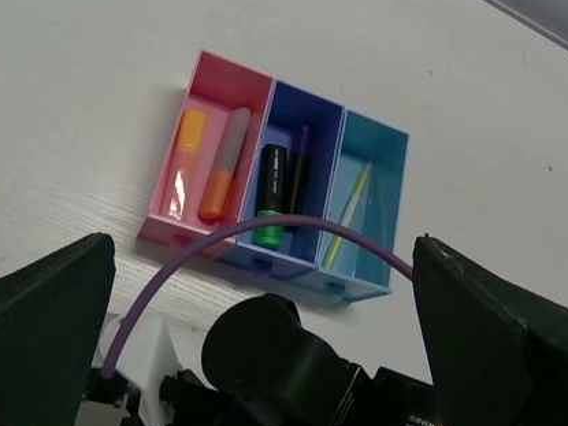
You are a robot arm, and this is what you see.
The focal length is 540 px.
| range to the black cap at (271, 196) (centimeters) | 52 |
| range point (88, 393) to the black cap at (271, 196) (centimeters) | 26 |
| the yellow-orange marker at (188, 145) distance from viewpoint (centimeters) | 51 |
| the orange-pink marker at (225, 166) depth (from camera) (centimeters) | 51 |
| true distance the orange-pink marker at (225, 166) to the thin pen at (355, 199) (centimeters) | 15 |
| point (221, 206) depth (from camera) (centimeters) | 50 |
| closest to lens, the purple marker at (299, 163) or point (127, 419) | point (127, 419) |
